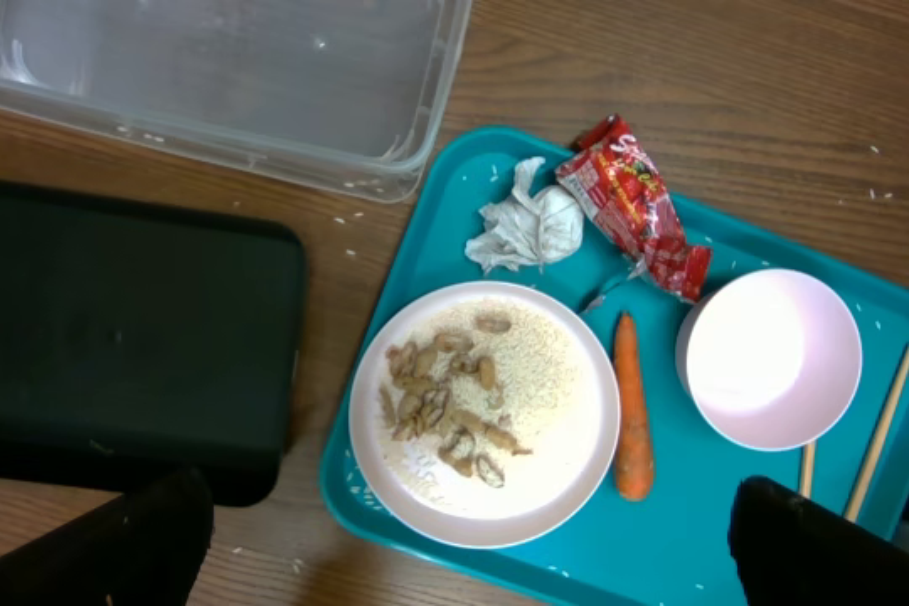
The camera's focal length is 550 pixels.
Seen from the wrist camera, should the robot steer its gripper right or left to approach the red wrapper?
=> right
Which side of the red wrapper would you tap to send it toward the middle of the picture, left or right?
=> right
